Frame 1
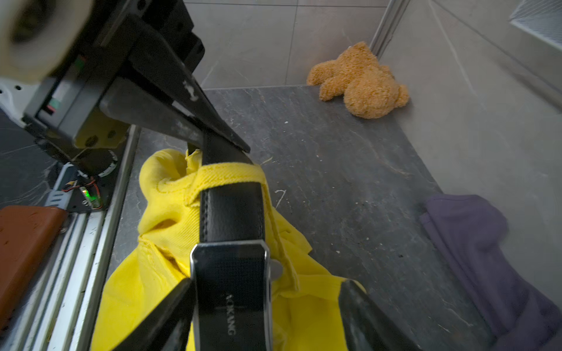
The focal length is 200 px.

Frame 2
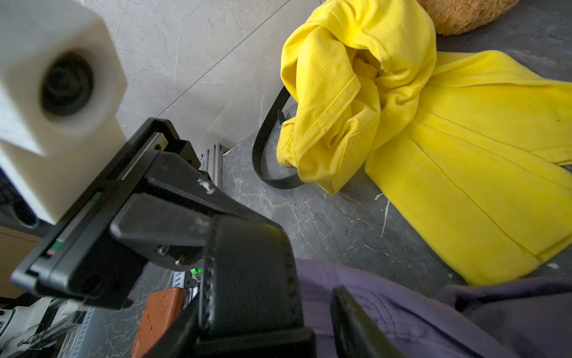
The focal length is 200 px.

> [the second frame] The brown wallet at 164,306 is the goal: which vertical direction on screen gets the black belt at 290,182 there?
down
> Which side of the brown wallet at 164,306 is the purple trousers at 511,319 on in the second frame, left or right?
right
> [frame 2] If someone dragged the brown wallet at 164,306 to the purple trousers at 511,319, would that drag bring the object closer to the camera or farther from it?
closer
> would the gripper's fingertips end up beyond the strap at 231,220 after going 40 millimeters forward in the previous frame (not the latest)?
yes
